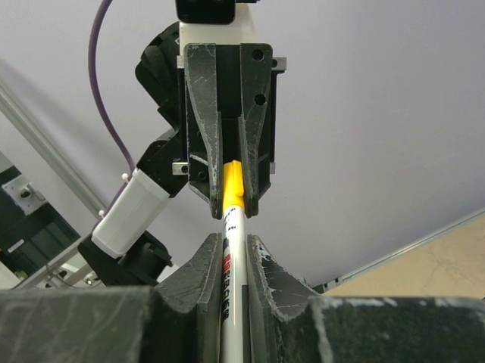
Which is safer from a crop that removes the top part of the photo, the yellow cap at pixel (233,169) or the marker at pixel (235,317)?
the marker
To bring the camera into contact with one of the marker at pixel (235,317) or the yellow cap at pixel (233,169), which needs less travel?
the marker
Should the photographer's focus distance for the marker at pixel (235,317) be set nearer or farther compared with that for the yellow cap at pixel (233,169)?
nearer
